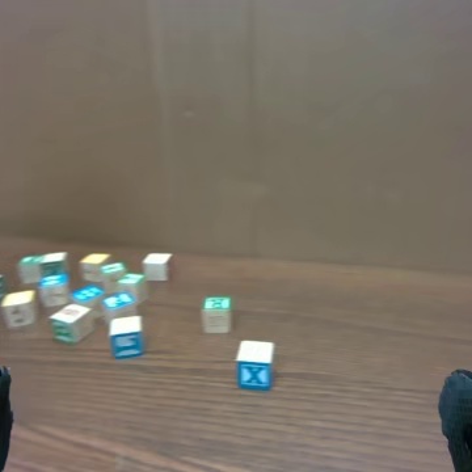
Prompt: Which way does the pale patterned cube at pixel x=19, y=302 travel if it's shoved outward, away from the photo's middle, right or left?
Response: Left

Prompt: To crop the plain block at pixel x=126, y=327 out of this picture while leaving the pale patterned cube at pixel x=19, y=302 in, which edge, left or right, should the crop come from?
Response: Right

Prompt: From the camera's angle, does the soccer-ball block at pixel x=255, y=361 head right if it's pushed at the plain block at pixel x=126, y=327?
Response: No

